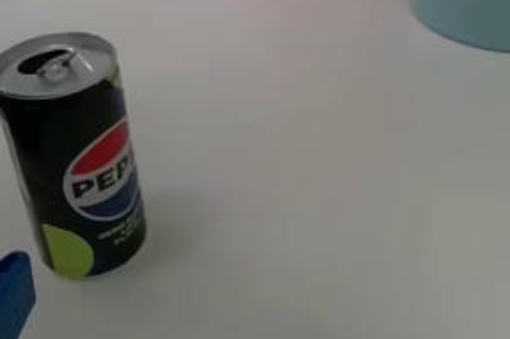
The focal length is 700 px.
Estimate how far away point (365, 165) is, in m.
0.39
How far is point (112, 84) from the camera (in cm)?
28.9
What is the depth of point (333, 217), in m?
0.36
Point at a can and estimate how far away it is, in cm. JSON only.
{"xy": [64, 123], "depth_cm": 28.0}
